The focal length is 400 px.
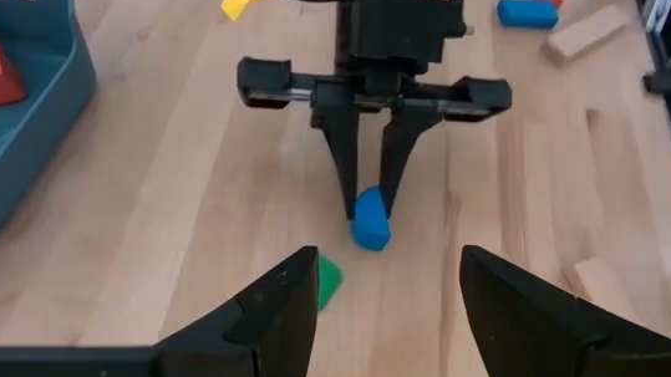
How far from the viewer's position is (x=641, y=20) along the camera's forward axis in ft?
1.511

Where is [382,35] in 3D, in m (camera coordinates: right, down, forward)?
(0.025, -0.080, 0.211)

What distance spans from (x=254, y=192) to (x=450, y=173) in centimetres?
16.1

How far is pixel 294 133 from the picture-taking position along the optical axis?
1.121ft

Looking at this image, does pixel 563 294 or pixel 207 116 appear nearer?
pixel 563 294

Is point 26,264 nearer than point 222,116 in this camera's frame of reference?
Yes

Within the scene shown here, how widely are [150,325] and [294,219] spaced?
119mm

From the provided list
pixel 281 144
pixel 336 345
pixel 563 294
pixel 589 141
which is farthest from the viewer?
pixel 589 141

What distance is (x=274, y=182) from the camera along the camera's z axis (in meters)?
0.319

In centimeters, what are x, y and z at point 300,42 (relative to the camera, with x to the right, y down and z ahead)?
(-3.3, -13.9, 39.0)

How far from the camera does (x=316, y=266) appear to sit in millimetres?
96

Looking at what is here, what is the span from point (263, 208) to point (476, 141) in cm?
19.5

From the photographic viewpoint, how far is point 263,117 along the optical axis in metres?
0.346

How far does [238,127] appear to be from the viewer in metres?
0.339

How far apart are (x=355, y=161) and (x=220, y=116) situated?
0.455 feet

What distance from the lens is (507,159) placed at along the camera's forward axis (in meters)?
0.350

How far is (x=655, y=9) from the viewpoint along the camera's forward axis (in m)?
0.450

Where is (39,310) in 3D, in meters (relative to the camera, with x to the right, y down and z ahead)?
(-0.189, 0.078, 0.260)

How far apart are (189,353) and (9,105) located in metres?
0.383

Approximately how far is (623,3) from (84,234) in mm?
609

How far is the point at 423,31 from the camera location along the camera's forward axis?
208mm

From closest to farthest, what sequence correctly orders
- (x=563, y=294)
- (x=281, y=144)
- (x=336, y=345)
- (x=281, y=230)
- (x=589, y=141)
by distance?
(x=563, y=294), (x=336, y=345), (x=281, y=230), (x=281, y=144), (x=589, y=141)

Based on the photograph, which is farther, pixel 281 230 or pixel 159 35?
pixel 159 35
